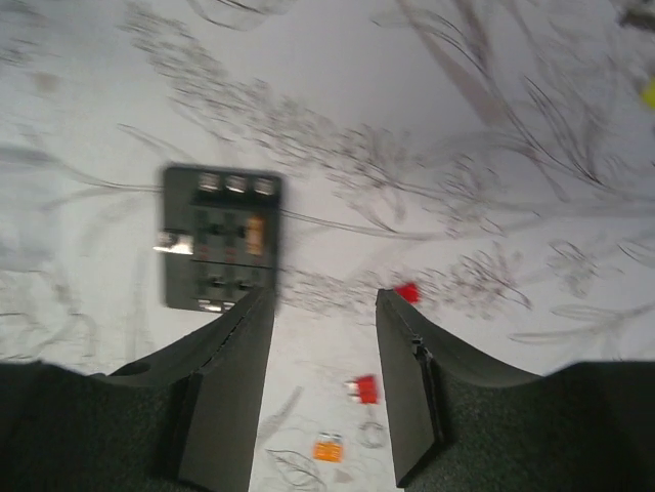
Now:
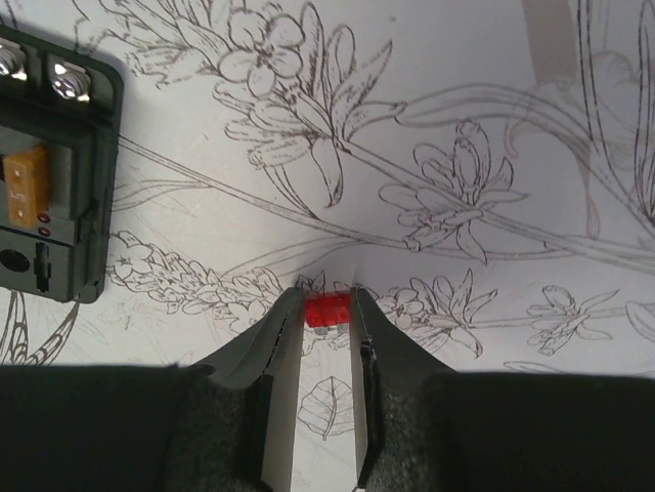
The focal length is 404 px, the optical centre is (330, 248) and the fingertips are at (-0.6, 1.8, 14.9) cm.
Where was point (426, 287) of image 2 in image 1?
[471, 261]
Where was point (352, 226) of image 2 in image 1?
[414, 231]
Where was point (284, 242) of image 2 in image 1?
[376, 251]
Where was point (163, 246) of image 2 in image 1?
[309, 271]
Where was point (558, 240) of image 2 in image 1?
[544, 209]
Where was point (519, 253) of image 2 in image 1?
[523, 223]
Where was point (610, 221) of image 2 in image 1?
[570, 188]
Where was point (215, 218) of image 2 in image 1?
[336, 246]
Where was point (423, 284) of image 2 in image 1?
[469, 259]
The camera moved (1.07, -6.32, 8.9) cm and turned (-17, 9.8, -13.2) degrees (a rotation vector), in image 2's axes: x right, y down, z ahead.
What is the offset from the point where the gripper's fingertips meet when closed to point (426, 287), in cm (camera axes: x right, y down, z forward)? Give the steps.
In image 1: (471, 261)
Lens distortion: small
Without the rotation = (471, 261) rotated by (17, -9.8, 13.2) degrees = (407, 165)
Parallax in y = 165 - 287 = -122 px
Pixels from centre = 165 - 248 = -83 px
Depth = (focal length * move down - pixels from centre * move ahead) / parallax = (404 * (-6.32) - (-83) * 8.9) / (-122) = (-2553.28 - (-738.7)) / (-122) = -1814.58 / (-122) = 14.9 cm
Right of the camera = (x - centre x) * depth / focal length = (426 - 330) * 14.9 / 404 = 3.5 cm
Down from the camera = (y - centre y) * depth / focal length = (287 - 248) * 14.9 / 404 = 1.4 cm
Offset = (right, down, depth) - fingertips = (3.5, 1.4, 14.9) - (-0.6, 1.8, 14.9) = (4.1, -0.4, 0.0) cm
Between the fingers? maybe
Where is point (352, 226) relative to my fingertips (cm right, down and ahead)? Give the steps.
In image 1: (414, 231)
Lens distortion: small
Without the rotation = (414, 231) rotated by (17, -9.8, 13.2) degrees = (362, 121)
Parallax in y = 121 - 226 = -105 px
Pixels from centre = 121 - 248 = -127 px
Depth = (focal length * move down - pixels from centre * move ahead) / parallax = (404 * (-6.32) - (-127) * 8.9) / (-105) = (-2553.28 - (-1130.3)) / (-105) = -1422.98 / (-105) = 13.6 cm
Right of the camera = (x - centre x) * depth / focal length = (352 - 330) * 13.6 / 404 = 0.7 cm
Down from the camera = (y - centre y) * depth / focal length = (226 - 248) * 13.6 / 404 = -0.7 cm
Offset = (right, down, depth) - fingertips = (0.7, -0.7, 13.6) - (-0.6, 1.8, 14.9) = (1.3, -2.5, -1.3) cm
Between the fingers? no
